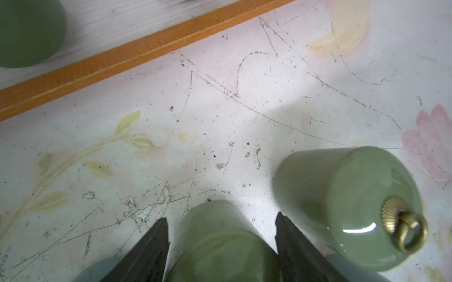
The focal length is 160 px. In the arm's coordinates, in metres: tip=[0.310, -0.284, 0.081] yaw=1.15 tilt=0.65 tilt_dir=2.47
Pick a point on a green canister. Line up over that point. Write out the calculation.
Green canister: pixel (219, 244)
Spot straight below the gripper: (223, 226)
Error right in the image ≈ -0.004 m
Error up in the image ≈ -0.004 m
Image right, in the arm's axes = (cos(yaw), sin(yaw)) = (cos(1.15), sin(1.15)) = (0.408, 0.913)
Image up, in the arm's axes = (-sin(yaw), cos(yaw)) = (-0.913, 0.408)
Move = error right * image right + error up * image up = -0.004 * (0.408, 0.913) + (-0.004) * (-0.913, 0.408) = (0.002, -0.005) m
Goal = tip + move = (0.310, -0.284) + (0.002, -0.005) = (0.312, -0.289) m
Distance to move = sqrt(0.002^2 + (-0.005)^2) = 0.005 m
Already lined up (within 0.02 m)? 0.005 < 0.02, so yes
